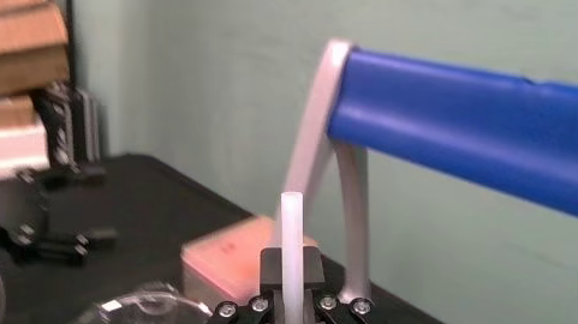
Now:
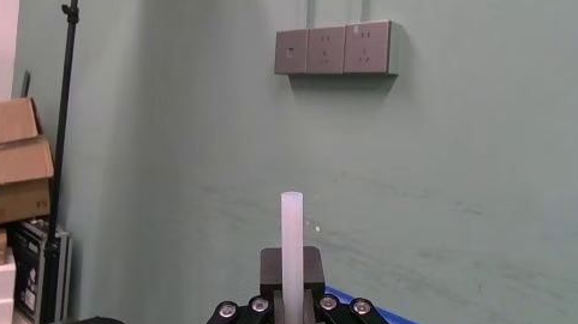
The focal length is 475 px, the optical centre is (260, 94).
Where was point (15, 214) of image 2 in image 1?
[35, 79]
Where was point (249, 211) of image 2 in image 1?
[272, 49]
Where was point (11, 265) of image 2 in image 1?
[40, 128]
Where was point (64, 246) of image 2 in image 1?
[88, 108]
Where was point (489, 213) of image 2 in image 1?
[541, 15]
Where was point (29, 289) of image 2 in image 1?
[60, 148]
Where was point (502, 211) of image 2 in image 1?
[556, 11]
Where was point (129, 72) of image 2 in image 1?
out of view
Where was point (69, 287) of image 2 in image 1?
[98, 146]
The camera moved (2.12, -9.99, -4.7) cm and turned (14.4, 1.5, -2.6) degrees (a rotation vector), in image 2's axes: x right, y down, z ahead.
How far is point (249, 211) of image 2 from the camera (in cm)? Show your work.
In image 1: (272, 49)
Lens distortion: small
Without the rotation = (272, 49) rotated by (-14.4, -1.5, 2.6) degrees = (259, 169)
Parallax in y = 169 − 211 = -42 px
Pixels from centre = 169 − 94 = 75 px
Depth = (focal length × move down − pixels from centre × move ahead) ÷ parallax = (475 × (-9.99) − 75 × (-4.7)) ÷ (-42) = (-4745.25 − (-352.5)) ÷ (-42) = -4392.75 ÷ (-42) = 104.6 cm
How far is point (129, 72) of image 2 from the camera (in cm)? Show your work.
In image 1: out of view, so can't triangulate
Estimated depth ≈ 147.1 cm
